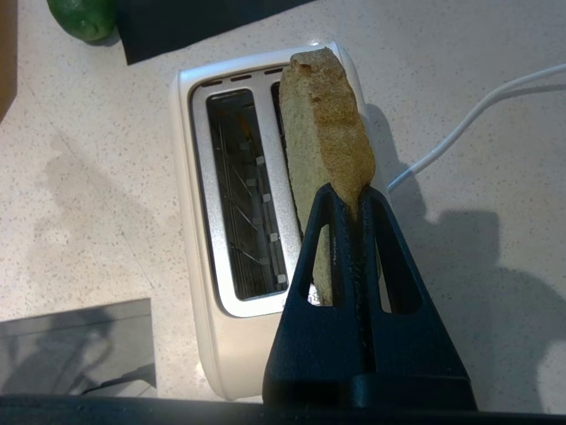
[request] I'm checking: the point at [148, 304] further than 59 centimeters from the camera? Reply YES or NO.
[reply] NO
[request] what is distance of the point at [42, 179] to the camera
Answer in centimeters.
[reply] 41.7 centimeters from the camera.
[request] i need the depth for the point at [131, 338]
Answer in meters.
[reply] 0.375 meters, roughly.
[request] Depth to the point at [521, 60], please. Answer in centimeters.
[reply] About 40.2 centimeters from the camera.
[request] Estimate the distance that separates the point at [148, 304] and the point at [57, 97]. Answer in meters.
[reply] Best guess: 0.252 meters.
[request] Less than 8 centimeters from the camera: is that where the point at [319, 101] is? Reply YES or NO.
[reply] NO
